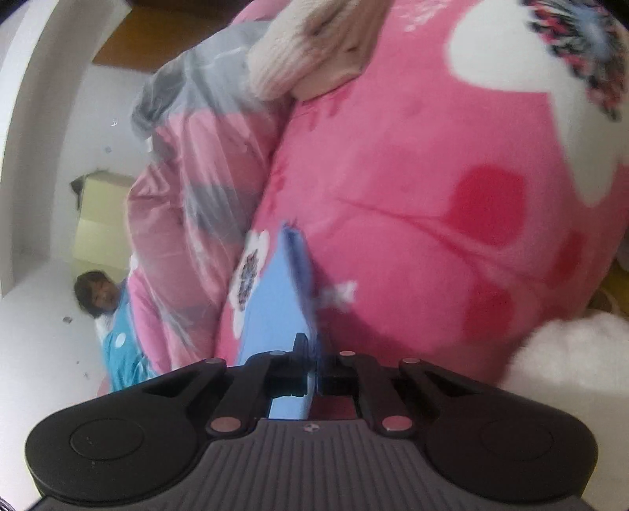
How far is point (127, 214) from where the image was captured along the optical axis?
26.00 inches

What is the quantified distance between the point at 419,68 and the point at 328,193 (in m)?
0.16

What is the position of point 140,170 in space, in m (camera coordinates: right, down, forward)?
(-1.568, -0.906, 2.246)

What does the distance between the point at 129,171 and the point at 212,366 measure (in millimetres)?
2842

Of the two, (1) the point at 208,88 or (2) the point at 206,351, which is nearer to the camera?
(1) the point at 208,88

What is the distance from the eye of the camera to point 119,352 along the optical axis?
872 mm

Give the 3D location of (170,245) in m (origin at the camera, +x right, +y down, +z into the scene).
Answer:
(-0.364, -0.062, 0.693)

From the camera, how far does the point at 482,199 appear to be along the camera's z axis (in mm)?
139

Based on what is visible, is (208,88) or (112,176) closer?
(208,88)

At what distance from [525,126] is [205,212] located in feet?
1.95

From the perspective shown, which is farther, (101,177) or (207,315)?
(101,177)

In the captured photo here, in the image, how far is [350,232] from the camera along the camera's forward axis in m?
0.24

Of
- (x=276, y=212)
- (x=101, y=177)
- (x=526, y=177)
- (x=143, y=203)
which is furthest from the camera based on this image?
(x=101, y=177)

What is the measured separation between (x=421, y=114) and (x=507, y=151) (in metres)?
0.08

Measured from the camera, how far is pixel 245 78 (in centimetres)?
50.3

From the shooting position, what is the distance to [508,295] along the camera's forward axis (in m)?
0.12

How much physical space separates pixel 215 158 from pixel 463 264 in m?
0.56

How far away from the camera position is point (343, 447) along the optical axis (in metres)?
0.05

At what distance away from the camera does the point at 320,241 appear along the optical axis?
0.975ft

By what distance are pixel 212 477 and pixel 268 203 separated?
561 millimetres

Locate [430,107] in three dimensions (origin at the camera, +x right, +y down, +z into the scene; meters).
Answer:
(0.086, -0.117, 0.176)

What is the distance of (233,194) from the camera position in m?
0.59

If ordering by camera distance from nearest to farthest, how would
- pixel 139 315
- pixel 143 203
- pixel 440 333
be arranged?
pixel 440 333 < pixel 143 203 < pixel 139 315
